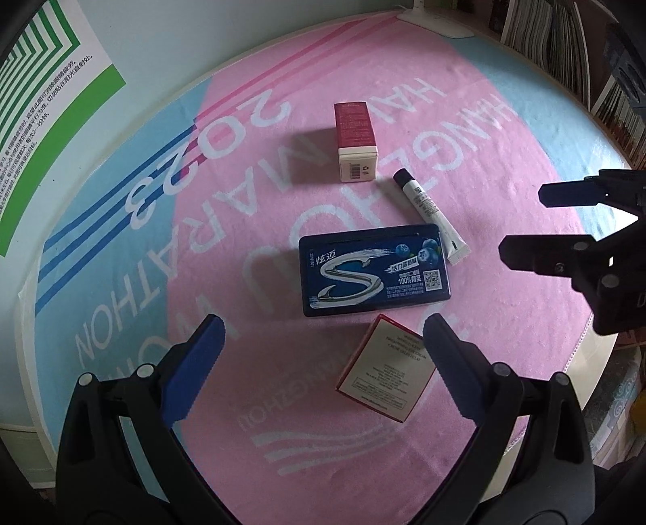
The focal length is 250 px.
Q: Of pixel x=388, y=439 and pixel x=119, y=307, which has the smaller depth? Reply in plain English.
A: Of pixel x=388, y=439 and pixel x=119, y=307, the shallower in depth is pixel x=388, y=439.
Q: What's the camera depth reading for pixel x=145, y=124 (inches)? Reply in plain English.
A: Pixel x=145, y=124 is at a depth of 11.1 inches.
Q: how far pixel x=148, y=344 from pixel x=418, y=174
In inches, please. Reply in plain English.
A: As the crow flies, pixel x=148, y=344 to pixel x=418, y=174 is 10.6 inches.
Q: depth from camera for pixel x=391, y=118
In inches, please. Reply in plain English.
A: Pixel x=391, y=118 has a depth from the camera of 8.4 inches.
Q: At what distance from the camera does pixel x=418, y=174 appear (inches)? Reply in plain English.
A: Along the camera's viewing axis, pixel x=418, y=174 is 7.4 inches out.
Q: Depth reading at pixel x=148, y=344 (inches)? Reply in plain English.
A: Pixel x=148, y=344 is at a depth of 6.4 inches.
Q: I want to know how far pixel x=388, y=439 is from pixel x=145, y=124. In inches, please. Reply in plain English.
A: Measured in 3D, the distance from pixel x=388, y=439 to pixel x=145, y=124 is 19.2 inches.
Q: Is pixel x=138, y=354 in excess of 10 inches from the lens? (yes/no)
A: No.
